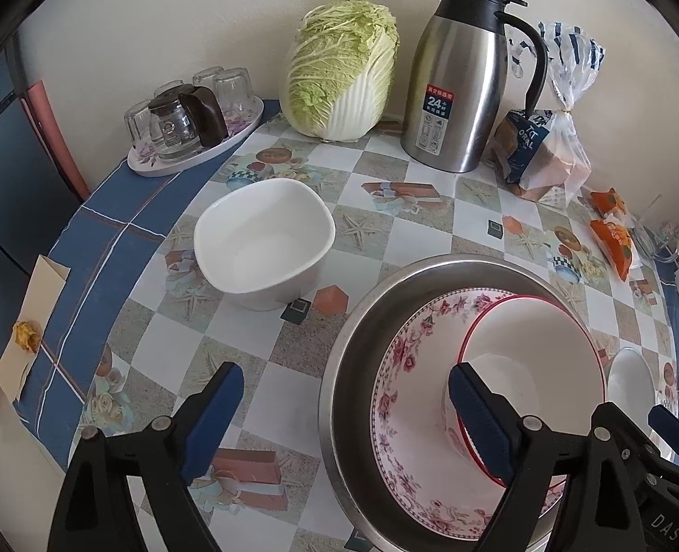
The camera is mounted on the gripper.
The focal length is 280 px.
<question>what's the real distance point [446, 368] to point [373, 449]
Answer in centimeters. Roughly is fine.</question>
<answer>9 centimeters</answer>
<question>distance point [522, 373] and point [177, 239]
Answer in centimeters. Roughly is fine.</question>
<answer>36 centimeters</answer>
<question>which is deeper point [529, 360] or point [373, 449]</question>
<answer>Point [529, 360]</answer>
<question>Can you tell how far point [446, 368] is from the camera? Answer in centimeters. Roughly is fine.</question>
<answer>19 centimeters</answer>
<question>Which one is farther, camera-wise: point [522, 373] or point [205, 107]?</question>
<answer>Point [205, 107]</answer>
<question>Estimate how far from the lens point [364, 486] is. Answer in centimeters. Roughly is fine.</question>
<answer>12 centimeters</answer>
